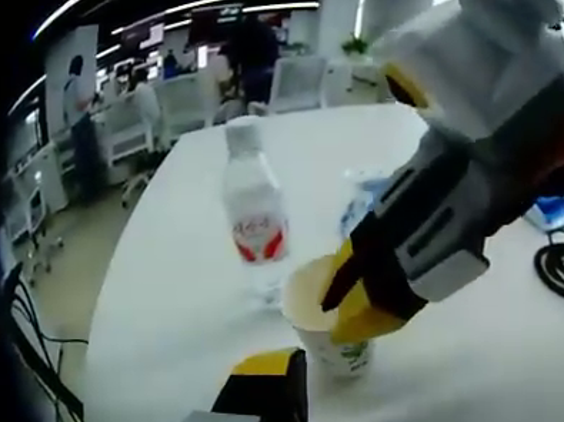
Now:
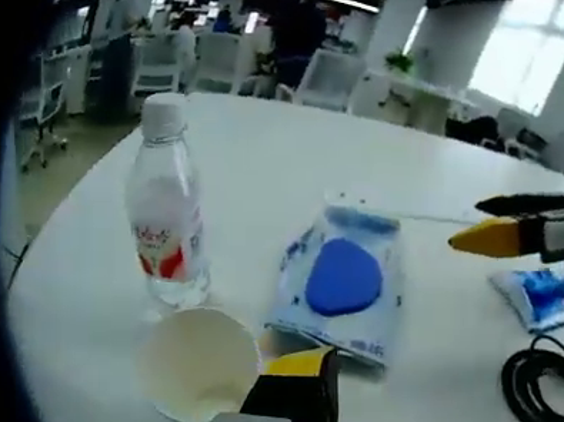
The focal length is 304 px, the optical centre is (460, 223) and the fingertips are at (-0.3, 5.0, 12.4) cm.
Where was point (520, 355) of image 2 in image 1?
[543, 250]
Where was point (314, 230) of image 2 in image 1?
[355, 201]
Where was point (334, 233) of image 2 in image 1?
[371, 198]
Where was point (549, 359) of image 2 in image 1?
out of view
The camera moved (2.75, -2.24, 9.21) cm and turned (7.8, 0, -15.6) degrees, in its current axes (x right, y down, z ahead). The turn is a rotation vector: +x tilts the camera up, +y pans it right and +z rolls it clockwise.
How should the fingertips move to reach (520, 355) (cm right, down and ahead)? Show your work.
Match in image 1: (543, 250)
Lens distortion: too large to triangulate
Estimated depth: about 29.2 cm
Right of the camera: about 6.3 cm
Down from the camera: about 13.8 cm
Offset = (right, down, depth) - fingertips = (6.3, 13.8, 29.2) - (-0.3, 5.0, 12.4) = (6.6, 8.8, 16.8) cm
If I closed now, would that point be between the fingertips? no
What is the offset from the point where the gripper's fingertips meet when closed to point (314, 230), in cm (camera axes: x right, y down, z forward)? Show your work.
Match in image 1: (355, 201)
Lens distortion: too large to triangulate
Estimated depth: about 33.0 cm
Right of the camera: about -17.2 cm
Down from the camera: about 0.8 cm
Offset = (right, down, depth) - fingertips = (-17.2, 0.8, 33.0) - (-0.3, 5.0, 12.4) = (-16.9, -4.2, 20.6) cm
If I closed now, would that point be between the fingertips? no
